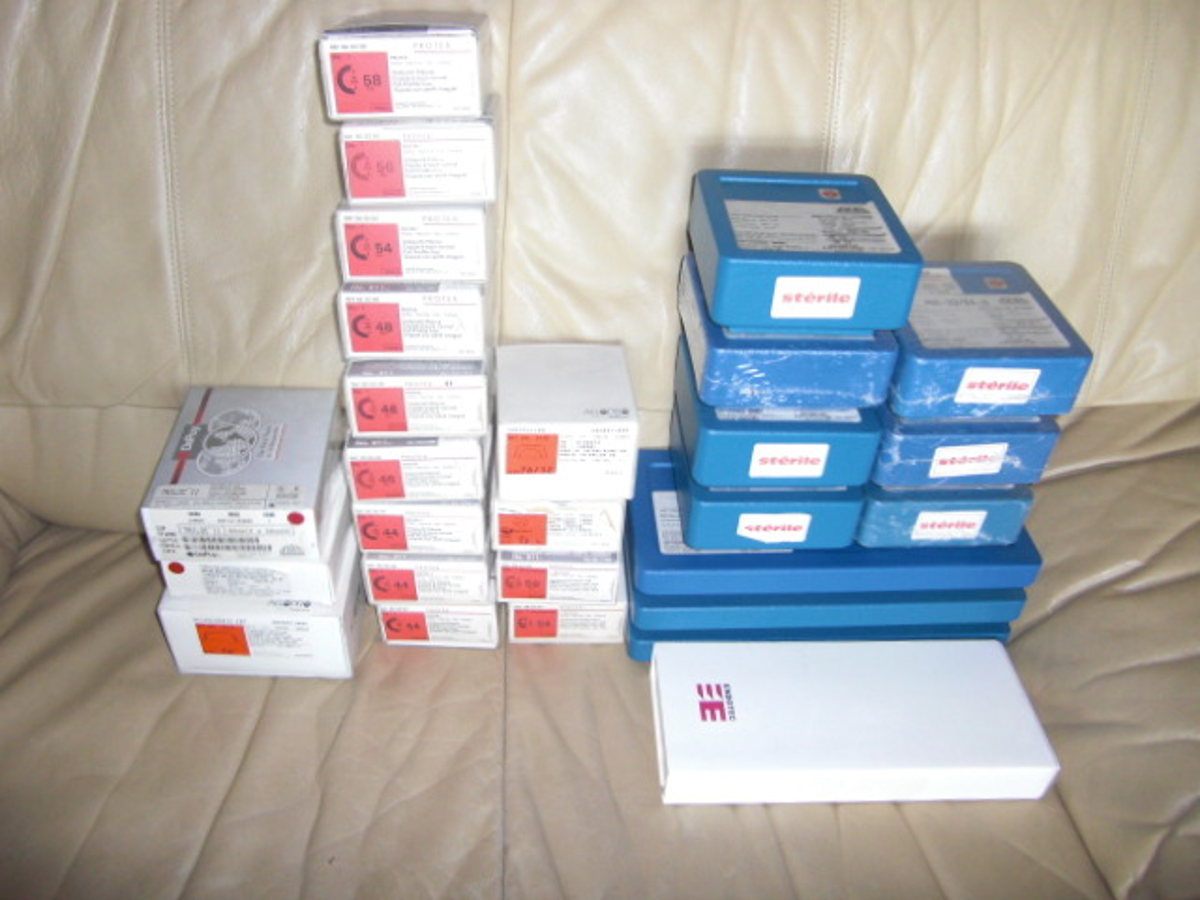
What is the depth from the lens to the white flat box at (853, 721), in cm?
74.1
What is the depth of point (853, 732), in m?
0.720
